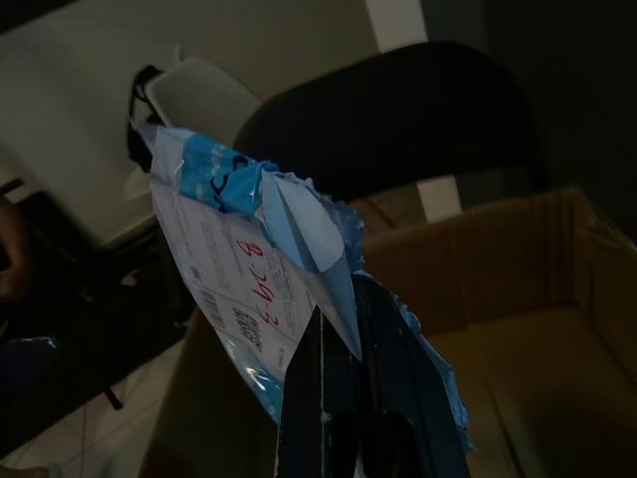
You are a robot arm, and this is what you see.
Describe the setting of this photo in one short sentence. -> It is a dim indoor room with a tiled floor, chairs and a cardboard box.
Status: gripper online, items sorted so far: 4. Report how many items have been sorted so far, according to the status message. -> The status message says 4 items have been sorted so far.
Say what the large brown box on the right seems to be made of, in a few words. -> Brown corrugated cardboard
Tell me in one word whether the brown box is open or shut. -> Open
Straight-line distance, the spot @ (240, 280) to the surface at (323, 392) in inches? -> In the real scene, the spot @ (240, 280) and the surface at (323, 392) are separated by 3.4 inches, point to point.
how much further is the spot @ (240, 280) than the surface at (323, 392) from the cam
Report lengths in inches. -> Along the depth axis, the spot @ (240, 280) lies beyond the surface at (323, 392) by 3.1 inches.
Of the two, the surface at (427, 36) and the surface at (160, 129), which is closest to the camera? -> Of the surface at (427, 36) and the surface at (160, 129), the shallower in depth is the surface at (160, 129).
